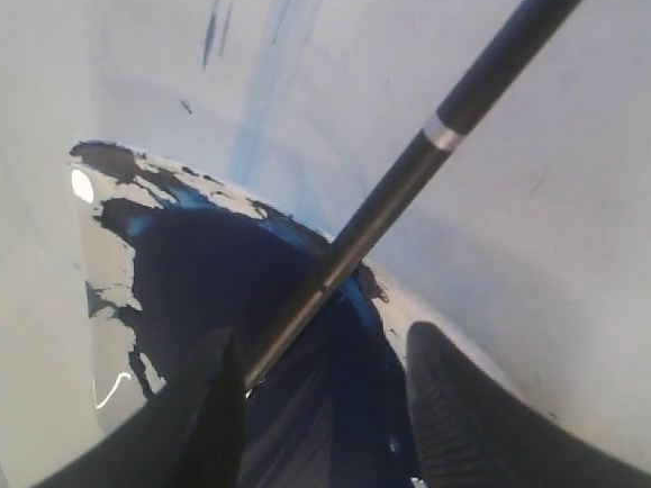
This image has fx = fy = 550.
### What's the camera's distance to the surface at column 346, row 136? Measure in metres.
0.187 m

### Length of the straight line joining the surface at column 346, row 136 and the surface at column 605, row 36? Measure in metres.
0.082 m

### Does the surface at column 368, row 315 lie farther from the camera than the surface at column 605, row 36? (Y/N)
Y

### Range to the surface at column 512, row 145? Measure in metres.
0.157 m

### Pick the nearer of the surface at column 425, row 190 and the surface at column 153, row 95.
the surface at column 425, row 190

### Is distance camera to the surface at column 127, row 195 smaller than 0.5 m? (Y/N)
Y

